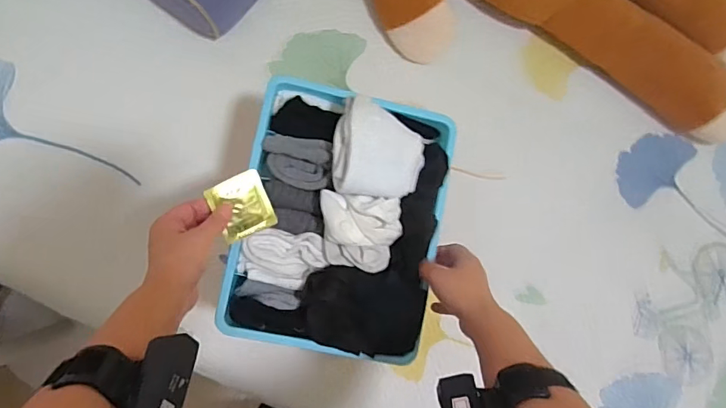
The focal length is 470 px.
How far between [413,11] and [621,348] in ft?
2.110

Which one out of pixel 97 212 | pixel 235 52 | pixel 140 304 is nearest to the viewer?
pixel 140 304

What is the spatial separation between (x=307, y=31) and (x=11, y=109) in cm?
44.6

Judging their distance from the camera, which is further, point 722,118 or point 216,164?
point 722,118

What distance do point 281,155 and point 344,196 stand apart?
8.7cm

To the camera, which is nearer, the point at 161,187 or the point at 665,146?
the point at 161,187

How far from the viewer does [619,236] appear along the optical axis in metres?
0.819

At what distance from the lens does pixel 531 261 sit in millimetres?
797

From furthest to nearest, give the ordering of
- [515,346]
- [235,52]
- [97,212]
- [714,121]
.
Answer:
[714,121] → [235,52] → [97,212] → [515,346]

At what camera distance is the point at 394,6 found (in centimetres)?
72.2

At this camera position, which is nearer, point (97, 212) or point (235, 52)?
point (97, 212)

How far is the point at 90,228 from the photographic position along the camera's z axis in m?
0.664

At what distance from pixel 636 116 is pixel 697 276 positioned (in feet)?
0.970

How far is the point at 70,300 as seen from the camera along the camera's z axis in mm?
657

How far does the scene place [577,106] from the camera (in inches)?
32.07

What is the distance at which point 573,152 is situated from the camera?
819 millimetres

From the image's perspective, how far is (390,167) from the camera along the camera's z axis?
0.537 metres

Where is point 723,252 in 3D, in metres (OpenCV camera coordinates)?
(0.627, 0.085, 0.843)

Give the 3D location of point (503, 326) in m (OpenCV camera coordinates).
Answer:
(0.134, 0.117, 0.453)

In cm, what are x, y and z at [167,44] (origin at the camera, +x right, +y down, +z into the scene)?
(-30.2, -24.6, 71.9)

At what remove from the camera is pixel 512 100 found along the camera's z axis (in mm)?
806

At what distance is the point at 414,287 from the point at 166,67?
51.2 cm

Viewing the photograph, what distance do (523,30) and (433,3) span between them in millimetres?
164
